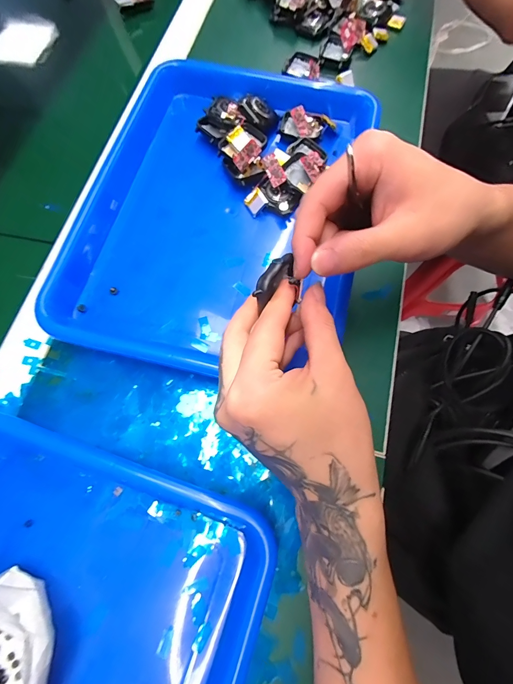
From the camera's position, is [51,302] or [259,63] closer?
[51,302]

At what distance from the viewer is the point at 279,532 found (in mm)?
226

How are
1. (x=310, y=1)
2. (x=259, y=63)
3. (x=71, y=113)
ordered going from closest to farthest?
(x=310, y=1) → (x=259, y=63) → (x=71, y=113)

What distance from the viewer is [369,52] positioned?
0.388 metres

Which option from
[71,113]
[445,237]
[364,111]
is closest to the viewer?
[445,237]

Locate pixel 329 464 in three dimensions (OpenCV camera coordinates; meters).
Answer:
(0.036, 0.059, 0.149)

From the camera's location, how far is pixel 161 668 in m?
0.204

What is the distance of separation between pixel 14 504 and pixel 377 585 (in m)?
0.251

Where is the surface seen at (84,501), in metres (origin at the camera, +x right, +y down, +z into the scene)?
(-0.128, 0.119, 0.230)

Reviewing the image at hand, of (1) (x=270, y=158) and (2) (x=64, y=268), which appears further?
(1) (x=270, y=158)

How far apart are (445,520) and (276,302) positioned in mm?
313

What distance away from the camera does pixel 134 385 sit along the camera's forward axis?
260 millimetres

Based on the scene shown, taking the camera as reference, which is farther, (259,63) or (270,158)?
(259,63)

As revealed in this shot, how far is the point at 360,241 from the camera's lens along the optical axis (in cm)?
17.1

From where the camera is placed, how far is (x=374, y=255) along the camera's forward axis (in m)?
0.174

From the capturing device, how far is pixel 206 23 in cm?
45.5

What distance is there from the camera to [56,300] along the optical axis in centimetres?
25.9

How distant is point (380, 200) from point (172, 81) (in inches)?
12.33

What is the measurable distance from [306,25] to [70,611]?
2.108 feet

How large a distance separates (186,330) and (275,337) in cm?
13.1

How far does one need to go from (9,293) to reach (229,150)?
2.826ft

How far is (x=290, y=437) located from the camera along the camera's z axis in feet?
0.474

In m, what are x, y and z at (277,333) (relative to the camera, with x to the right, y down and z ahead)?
(0.011, -0.004, 0.162)
